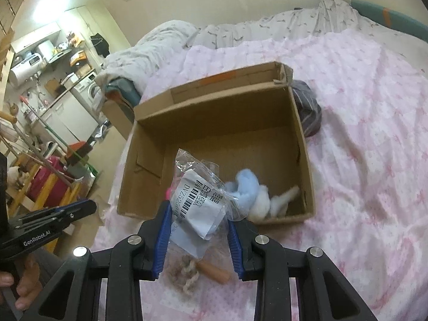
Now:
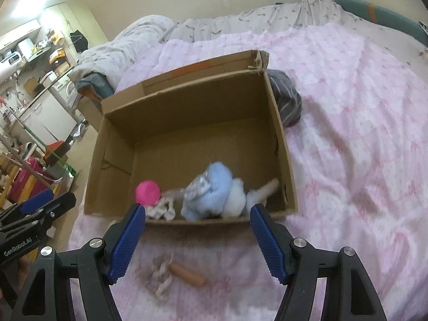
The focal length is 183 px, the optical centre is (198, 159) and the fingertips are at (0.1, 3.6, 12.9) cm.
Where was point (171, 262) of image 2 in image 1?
[199, 259]
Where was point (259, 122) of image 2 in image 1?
[283, 132]
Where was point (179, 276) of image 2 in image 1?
[205, 273]
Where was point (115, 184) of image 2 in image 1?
[145, 186]
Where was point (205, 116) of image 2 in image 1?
[233, 125]
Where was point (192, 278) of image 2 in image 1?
[217, 275]
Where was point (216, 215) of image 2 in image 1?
[243, 217]
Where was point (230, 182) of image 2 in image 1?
[256, 188]
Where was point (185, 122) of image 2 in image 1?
[214, 130]
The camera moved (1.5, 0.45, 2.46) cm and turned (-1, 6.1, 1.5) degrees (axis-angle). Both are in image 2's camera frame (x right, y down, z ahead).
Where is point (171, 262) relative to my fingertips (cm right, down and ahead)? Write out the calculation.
Same point in image 1: (199, 259)
Lens distortion: too large to triangulate
Estimated depth ≈ 20.5 cm
Right of the camera ≈ -3.5 cm
Down from the camera ≈ 13.0 cm
From the fingertips = (right, down, depth) - fingertips = (-3.5, 13.0, 20.5) - (0.1, 3.6, 12.9) = (-3.6, 9.4, 7.6) cm
Between the fingers? no
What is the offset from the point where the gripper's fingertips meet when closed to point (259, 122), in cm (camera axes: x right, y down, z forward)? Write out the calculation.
Same point in image 1: (283, 132)
Lens distortion: small
Corrected for the turn = (283, 132) rotated by (1, -6.1, -1.5) degrees = (260, 128)
Disparity in y = 128 - 122 = 6 px, too small to triangulate
Estimated depth ≈ 29.8 cm
Right of the camera ≈ 10.5 cm
Down from the camera ≈ -6.5 cm
From the fingertips = (right, down, depth) - fingertips = (10.5, -6.5, 29.8) - (0.1, 3.6, 12.9) = (10.4, -10.1, 16.9) cm
Between the fingers? no
